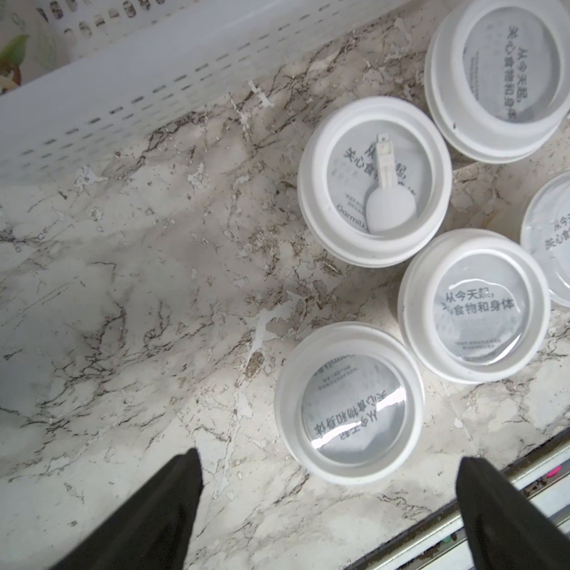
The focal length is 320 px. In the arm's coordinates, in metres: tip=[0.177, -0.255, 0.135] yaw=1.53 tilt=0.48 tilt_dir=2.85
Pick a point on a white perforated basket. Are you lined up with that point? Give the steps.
White perforated basket: pixel (160, 56)
Where the gripper would land: (315, 411)
Gap right in the picture ≈ -0.052 m
Gap up in the picture ≈ 0.123 m
Picture right, in the arm's axes = (cos(yaw), sin(yaw)) = (cos(1.53), sin(1.53)) = (0.041, 0.999)
Picture up, in the arm's axes = (-sin(yaw), cos(yaw)) = (-0.999, 0.041)
Move = gap right × picture right + gap up × picture up = -0.052 × (0.041, 0.999) + 0.123 × (-0.999, 0.041) = (-0.125, -0.047) m
Target = tip + move = (0.177, -0.255) + (-0.125, -0.047) = (0.052, -0.302) m
Distance to move = √((-0.125)² + (-0.047)²) = 0.134 m
Lined up (within 0.02 m)? 0.134 ≥ 0.02, so no
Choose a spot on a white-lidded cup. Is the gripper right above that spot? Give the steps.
White-lidded cup: pixel (502, 62)
Where the gripper would land: (315, 411)
Gap right in the picture ≈ 0.088 m
Gap up in the picture ≈ 0.149 m
Picture right, in the arm's axes = (cos(yaw), sin(yaw)) = (cos(1.53), sin(1.53)) = (0.041, 0.999)
Picture up, in the arm's axes = (-sin(yaw), cos(yaw)) = (-0.999, 0.041)
Move = gap right × picture right + gap up × picture up = 0.088 × (0.041, 0.999) + 0.149 × (-0.999, 0.041) = (-0.145, 0.094) m
Target = tip + move = (0.177, -0.255) + (-0.145, 0.094) = (0.032, -0.161) m
Distance to move = √((-0.145)² + 0.094²) = 0.173 m
Lined up (within 0.02 m)? 0.173 ≥ 0.02, so no
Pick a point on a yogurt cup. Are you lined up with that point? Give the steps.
Yogurt cup: pixel (473, 309)
Where the gripper would land: (315, 411)
Gap right in the picture ≈ 0.074 m
Gap up in the picture ≈ 0.041 m
Picture right, in the arm's axes = (cos(yaw), sin(yaw)) = (cos(1.53), sin(1.53)) = (0.041, 0.999)
Picture up, in the arm's axes = (-sin(yaw), cos(yaw)) = (-0.999, 0.041)
Move = gap right × picture right + gap up × picture up = 0.074 × (0.041, 0.999) + 0.041 × (-0.999, 0.041) = (-0.038, 0.076) m
Target = tip + move = (0.177, -0.255) + (-0.038, 0.076) = (0.139, -0.179) m
Distance to move = √((-0.038)² + 0.076²) = 0.085 m
Lined up (within 0.02 m)? 0.085 ≥ 0.02, so no
